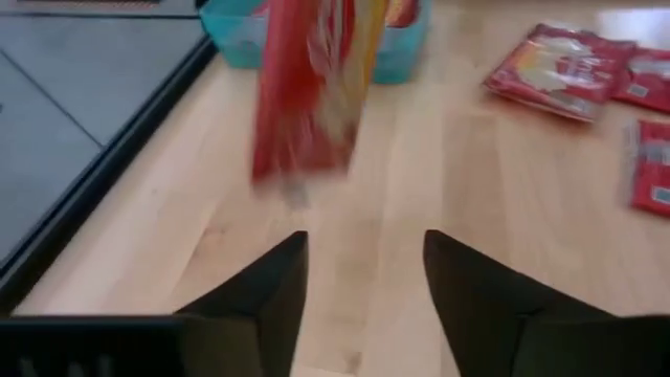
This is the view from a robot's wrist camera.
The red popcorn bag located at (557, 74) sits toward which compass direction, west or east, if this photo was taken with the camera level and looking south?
West.

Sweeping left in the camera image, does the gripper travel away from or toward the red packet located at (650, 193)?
Away from.

